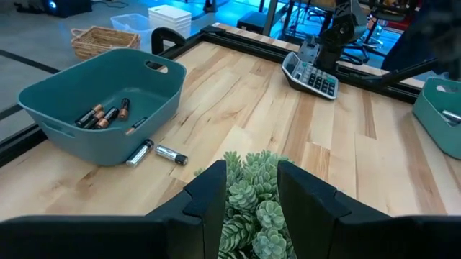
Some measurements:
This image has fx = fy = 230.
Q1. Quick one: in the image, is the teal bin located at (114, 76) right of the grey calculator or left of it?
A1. Left.

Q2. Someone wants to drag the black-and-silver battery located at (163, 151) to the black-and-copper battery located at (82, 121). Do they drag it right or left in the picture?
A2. Left.

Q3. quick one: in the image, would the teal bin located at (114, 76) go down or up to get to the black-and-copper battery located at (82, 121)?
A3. Down.

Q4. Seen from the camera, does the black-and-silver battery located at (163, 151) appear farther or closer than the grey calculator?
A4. Closer.

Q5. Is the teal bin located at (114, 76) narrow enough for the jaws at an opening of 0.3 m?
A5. Yep.

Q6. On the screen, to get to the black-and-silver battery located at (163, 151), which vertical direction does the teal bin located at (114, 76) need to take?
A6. Down.

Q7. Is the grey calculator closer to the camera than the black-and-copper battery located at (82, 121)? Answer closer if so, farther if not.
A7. Farther.

